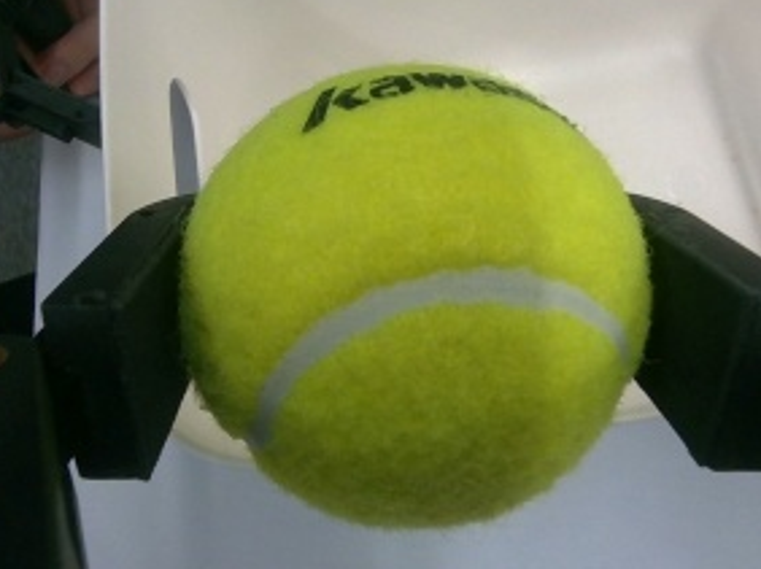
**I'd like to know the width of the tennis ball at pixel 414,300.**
about 6.1 centimeters

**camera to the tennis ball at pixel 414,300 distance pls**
about 6.6 centimeters

